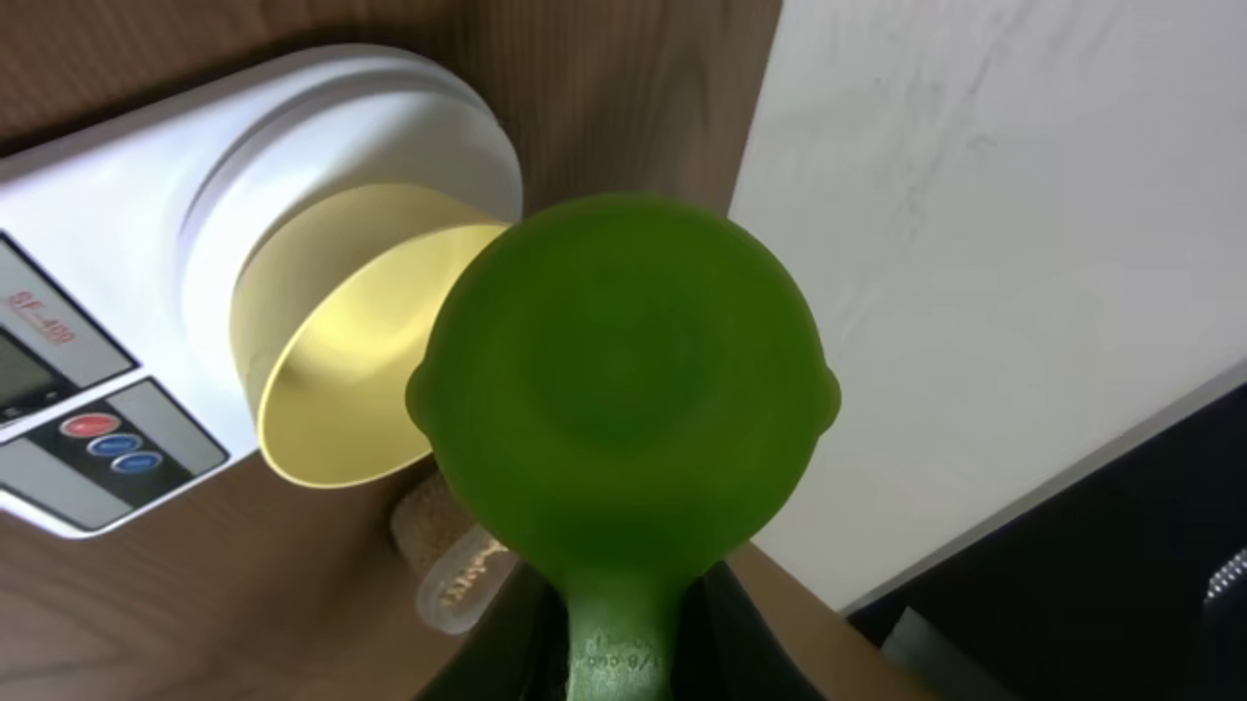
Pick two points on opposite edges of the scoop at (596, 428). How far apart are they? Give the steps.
Physical span ≈ 4.6 cm
Opposite edges: (433, 331), (761, 527)
Span in pixels = √((761 - 433)² + (527 - 331)²) = 382 px
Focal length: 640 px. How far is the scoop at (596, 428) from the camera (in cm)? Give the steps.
Depth = focal length · physical span / span in pixels = 640 · 4.6 / 382 = 7.7 cm
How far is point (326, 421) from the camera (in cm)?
24.5
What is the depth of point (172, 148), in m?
0.18
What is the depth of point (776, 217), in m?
0.55
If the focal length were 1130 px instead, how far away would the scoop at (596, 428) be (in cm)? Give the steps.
Depth = focal length · physical span / span in pixels = 1130 · 4.6 / 382 = 13.6 cm
